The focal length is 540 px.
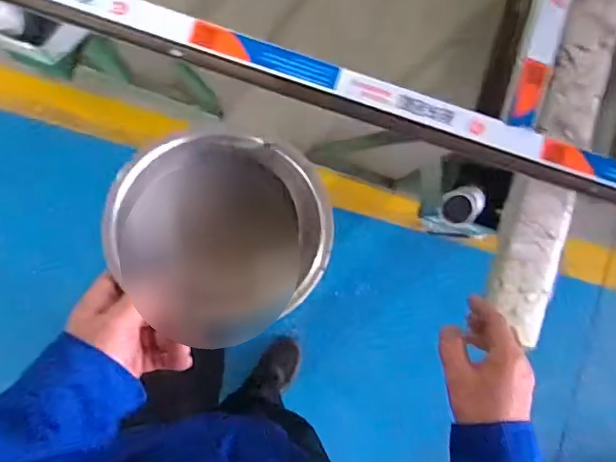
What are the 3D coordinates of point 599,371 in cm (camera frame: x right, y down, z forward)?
(87.3, 42.2, 163.3)

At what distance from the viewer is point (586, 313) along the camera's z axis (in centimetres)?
159.5

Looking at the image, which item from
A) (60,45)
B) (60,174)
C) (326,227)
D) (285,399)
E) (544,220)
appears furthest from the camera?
(60,174)

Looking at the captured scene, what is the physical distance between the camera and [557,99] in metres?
0.641

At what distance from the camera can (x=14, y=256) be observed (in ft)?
4.983

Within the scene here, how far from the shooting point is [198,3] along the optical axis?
158.9 centimetres

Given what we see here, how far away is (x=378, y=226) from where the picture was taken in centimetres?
135.7

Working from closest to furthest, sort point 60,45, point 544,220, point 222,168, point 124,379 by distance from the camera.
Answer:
point 124,379, point 222,168, point 544,220, point 60,45

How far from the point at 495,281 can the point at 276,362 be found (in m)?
0.815

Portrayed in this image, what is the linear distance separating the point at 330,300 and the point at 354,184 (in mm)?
300

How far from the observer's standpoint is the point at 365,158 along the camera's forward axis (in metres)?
1.351

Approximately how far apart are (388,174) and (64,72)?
75.0 cm

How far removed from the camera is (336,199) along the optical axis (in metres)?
1.381

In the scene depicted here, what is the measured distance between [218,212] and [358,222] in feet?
2.722

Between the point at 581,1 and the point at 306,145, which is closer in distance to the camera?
the point at 581,1

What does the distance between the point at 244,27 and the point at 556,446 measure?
5.261 feet

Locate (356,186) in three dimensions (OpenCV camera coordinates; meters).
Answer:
(0.119, -0.111, 1.347)

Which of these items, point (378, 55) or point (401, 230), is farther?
point (378, 55)

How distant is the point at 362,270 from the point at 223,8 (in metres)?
0.876

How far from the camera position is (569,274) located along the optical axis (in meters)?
1.590

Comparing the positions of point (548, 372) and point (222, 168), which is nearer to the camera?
point (222, 168)

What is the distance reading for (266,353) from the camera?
1.362 metres

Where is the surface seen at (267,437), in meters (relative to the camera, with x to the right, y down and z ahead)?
(-0.043, 0.221, 0.582)
